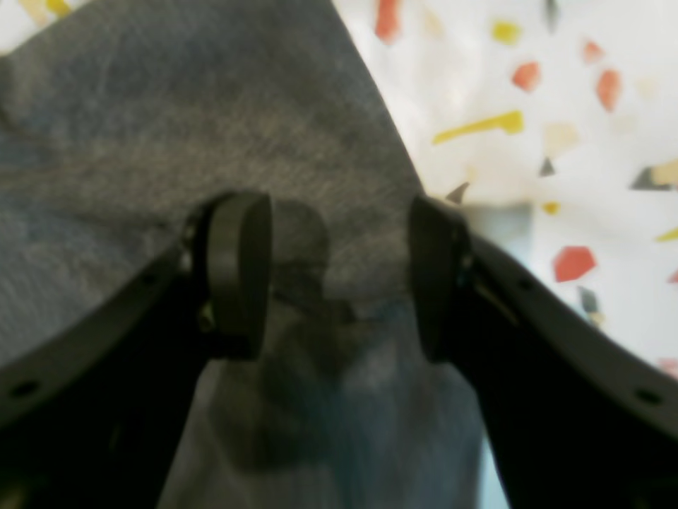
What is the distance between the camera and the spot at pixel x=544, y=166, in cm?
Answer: 12.9 centimetres
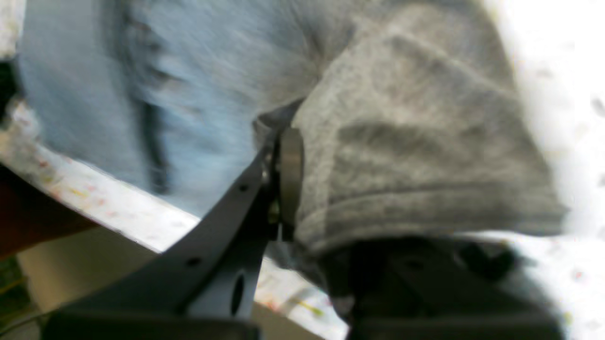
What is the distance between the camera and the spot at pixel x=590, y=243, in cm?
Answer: 14.0 centimetres
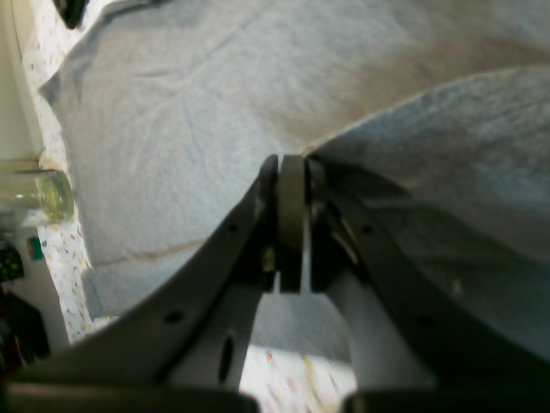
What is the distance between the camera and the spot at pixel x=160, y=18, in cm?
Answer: 32.0 centimetres
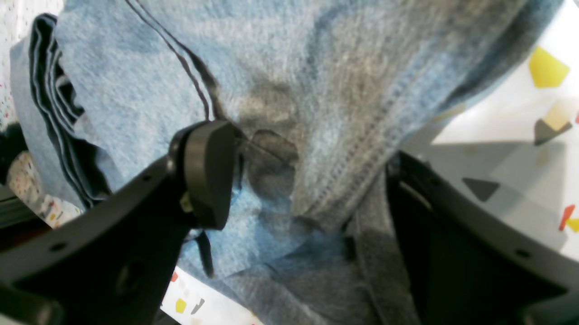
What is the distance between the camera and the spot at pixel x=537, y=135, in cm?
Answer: 7.2 centimetres
